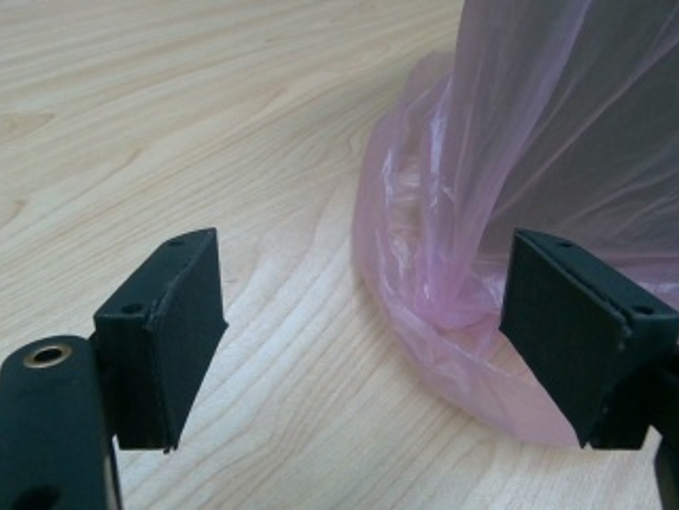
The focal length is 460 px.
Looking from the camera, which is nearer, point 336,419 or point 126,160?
point 336,419

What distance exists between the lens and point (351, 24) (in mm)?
408

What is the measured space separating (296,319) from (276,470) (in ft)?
0.201

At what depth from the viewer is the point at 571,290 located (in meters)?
0.083

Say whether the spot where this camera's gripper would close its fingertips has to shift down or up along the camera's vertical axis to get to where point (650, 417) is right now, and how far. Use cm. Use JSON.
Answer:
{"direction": "down", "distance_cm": 2.4}

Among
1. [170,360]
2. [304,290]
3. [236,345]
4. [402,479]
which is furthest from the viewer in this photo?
[304,290]

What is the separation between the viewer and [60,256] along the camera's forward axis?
202 millimetres

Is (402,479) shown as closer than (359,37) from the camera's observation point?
Yes

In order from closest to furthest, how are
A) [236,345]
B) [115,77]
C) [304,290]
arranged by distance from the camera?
1. [236,345]
2. [304,290]
3. [115,77]

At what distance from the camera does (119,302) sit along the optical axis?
0.241 ft

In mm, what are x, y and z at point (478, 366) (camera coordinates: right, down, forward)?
(55, 44, 185)

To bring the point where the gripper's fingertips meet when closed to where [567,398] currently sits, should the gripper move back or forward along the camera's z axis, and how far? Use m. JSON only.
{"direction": "back", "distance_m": 0.028}

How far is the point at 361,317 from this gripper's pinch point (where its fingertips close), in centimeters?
9.3

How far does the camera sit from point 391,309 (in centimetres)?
19.9

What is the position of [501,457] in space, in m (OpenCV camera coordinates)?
(0.059, 0.074, 0.168)

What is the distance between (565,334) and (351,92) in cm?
27.7

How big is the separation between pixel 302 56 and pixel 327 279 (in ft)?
0.722

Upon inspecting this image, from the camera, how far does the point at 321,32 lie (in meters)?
0.390

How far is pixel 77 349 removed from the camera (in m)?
0.069

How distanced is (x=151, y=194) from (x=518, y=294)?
195mm

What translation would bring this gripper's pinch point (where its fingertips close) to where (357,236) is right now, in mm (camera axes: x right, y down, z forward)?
(2, -11, 121)

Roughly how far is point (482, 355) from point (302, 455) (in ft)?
0.270

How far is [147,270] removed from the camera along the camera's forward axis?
0.278 feet

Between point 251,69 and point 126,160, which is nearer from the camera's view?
point 126,160

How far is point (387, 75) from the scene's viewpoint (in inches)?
13.82

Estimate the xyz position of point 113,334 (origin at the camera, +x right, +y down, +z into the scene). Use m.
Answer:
(-0.035, 0.012, 0.070)

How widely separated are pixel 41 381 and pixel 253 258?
0.154 metres
